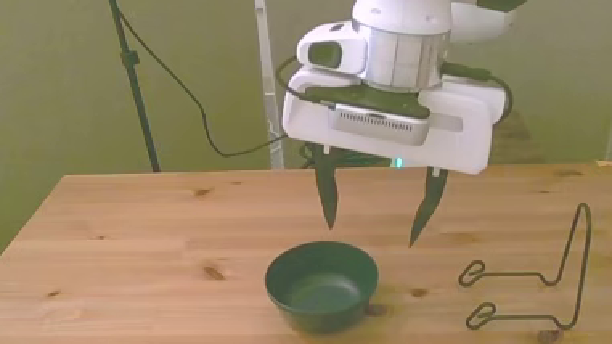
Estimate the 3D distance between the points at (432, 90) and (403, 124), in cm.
4.2
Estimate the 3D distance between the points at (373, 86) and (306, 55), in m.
0.065
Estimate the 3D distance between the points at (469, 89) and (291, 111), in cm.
16.7
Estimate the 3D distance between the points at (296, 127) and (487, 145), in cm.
18.1
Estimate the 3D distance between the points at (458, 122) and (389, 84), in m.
0.073
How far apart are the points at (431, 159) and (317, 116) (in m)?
0.115
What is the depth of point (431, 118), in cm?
57.4
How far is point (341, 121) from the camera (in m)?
0.595
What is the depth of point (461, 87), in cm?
55.6
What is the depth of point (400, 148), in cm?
59.3
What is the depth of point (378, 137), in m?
0.593
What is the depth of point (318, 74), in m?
0.569
